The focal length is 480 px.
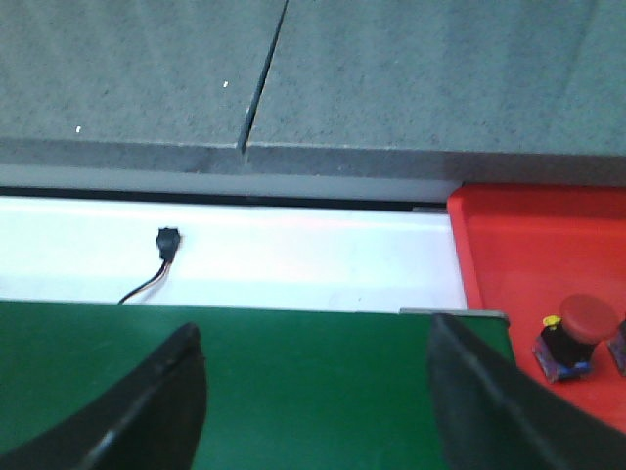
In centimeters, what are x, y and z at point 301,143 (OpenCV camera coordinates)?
(-0.8, -7.6, 45.9)

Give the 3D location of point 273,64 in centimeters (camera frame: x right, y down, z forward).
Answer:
(-4.2, -18.5, 56.0)

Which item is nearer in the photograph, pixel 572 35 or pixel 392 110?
pixel 392 110

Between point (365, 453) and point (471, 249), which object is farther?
point (471, 249)

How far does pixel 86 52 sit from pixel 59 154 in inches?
6.77

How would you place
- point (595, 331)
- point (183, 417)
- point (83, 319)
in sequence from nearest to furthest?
point (183, 417) → point (595, 331) → point (83, 319)

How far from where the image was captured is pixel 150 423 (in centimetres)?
7.7

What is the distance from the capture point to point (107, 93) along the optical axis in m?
0.528

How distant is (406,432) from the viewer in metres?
0.302

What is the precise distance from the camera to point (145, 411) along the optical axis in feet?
0.255

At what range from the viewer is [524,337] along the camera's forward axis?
16.44 inches

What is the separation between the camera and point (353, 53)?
0.572m

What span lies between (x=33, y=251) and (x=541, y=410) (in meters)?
0.535

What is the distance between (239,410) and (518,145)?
333mm

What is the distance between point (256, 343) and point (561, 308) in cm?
22.1

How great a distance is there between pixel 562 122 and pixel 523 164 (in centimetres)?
6.4

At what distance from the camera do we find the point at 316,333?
347 mm

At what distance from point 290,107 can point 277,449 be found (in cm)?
32.9

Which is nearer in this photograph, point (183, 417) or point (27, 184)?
point (183, 417)

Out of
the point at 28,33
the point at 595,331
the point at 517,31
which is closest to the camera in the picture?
the point at 595,331

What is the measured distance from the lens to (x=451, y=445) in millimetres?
94

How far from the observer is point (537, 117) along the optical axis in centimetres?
47.3

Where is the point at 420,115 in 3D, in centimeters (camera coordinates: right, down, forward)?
(11.0, -10.8, 48.3)
